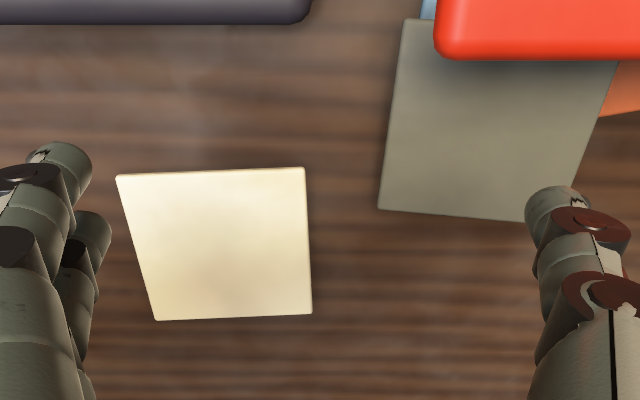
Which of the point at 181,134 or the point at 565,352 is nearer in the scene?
the point at 565,352

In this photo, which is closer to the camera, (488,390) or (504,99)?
(504,99)

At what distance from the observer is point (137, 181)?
0.203 m

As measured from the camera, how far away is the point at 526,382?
284mm

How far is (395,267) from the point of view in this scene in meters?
0.237

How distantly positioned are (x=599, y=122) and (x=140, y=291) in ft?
0.863

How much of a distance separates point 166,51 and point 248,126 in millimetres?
48

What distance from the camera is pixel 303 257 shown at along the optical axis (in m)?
0.226

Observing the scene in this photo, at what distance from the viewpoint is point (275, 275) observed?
0.757 feet

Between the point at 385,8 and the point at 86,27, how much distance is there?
129mm

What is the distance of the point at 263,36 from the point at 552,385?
0.165m

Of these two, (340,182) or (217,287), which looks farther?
(217,287)

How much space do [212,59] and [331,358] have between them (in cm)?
19.6

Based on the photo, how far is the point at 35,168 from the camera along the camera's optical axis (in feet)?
0.326

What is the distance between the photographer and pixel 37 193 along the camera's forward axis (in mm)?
89

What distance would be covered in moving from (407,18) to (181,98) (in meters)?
0.107

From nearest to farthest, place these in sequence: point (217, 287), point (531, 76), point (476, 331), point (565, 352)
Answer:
point (565, 352)
point (531, 76)
point (217, 287)
point (476, 331)

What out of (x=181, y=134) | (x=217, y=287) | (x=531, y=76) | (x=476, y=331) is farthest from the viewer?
(x=476, y=331)

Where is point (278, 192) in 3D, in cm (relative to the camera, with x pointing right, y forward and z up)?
(-2.1, 20.7, 0.4)

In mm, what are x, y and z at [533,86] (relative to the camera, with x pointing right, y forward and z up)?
(92, 175, 49)

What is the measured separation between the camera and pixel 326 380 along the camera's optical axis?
0.911ft

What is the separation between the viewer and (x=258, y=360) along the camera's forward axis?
26.7cm

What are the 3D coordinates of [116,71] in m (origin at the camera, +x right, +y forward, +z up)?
(-0.092, 0.184, 0.058)
